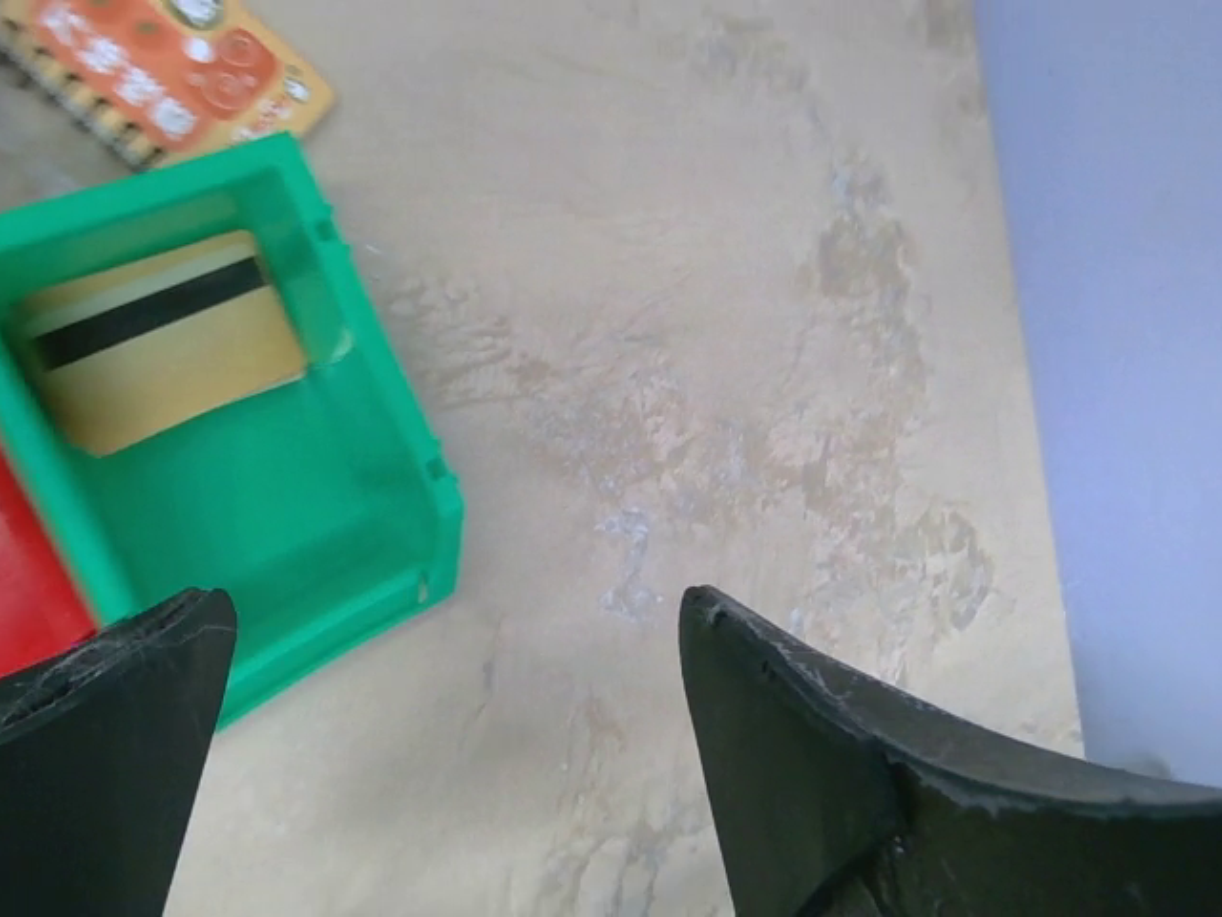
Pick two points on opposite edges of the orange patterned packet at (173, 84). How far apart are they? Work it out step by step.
Physical size ≈ 10.9 cm
Edges: (39, 84), (327, 84)
Apparent size = 327 − 39 = 288 px
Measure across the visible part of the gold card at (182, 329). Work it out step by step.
Physical size ≈ 9.0 cm
Edges: (41, 386), (275, 293)
Apparent size = √((275 − 41)² + (386 − 293)²) = 252 px
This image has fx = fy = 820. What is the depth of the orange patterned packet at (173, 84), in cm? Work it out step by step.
Depth = focal length × physical size / apparent size = 820 × 10.9 / 288 = 31.0 cm
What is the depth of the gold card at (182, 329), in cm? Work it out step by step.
Depth = focal length × physical size / apparent size = 820 × 9.0 / 252 = 29.3 cm
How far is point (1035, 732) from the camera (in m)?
0.550
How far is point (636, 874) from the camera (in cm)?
41.2
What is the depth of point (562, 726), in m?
0.396
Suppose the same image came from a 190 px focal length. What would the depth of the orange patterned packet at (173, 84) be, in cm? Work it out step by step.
Depth = focal length × physical size / apparent size = 190 × 10.9 / 288 = 7.2 cm
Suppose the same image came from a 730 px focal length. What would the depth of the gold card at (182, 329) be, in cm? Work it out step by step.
Depth = focal length × physical size / apparent size = 730 × 9.0 / 252 = 26.1 cm
